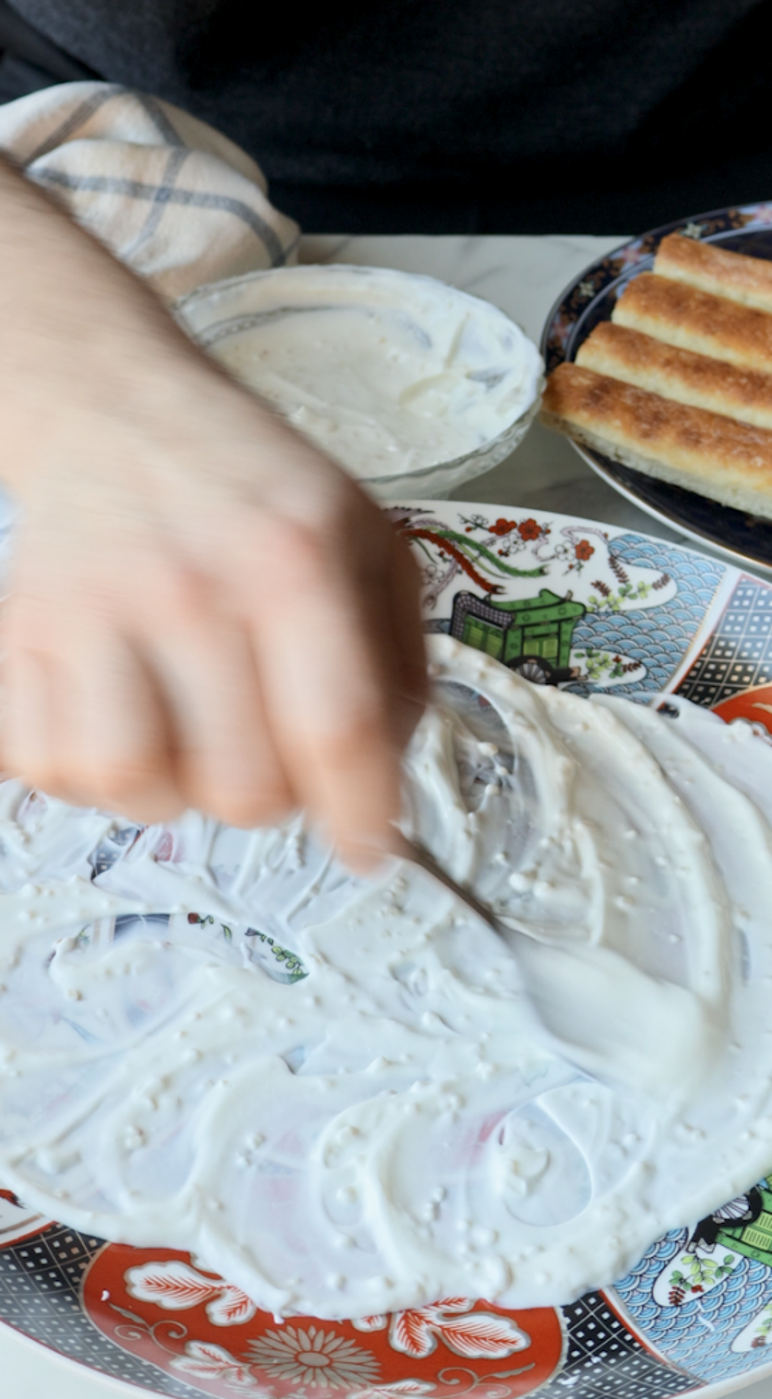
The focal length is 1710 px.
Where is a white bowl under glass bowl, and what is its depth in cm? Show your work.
Pixel: (376, 369)
Edges: (181, 299), (528, 422)
Apparent span = sqrt((528 - 181)**2 + (422 - 299)**2) = 368 px
Physical span ~ 14.0 cm
Distance from the camera = focal length * physical span / apparent span = 1710 * 14.0 / 368 = 65.1 cm
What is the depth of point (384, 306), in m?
0.682
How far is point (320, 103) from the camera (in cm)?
82.7
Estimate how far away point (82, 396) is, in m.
0.338
